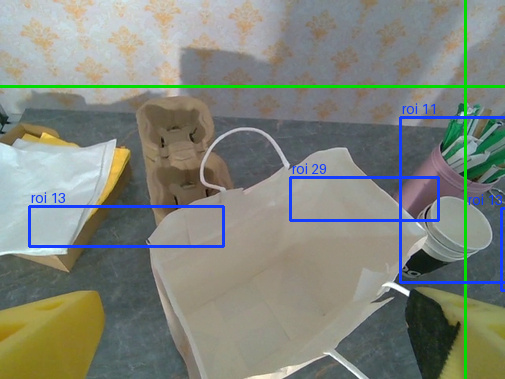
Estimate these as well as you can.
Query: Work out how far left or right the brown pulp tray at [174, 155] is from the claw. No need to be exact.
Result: 11 cm to the left to line up with the brown pulp tray at [174, 155].
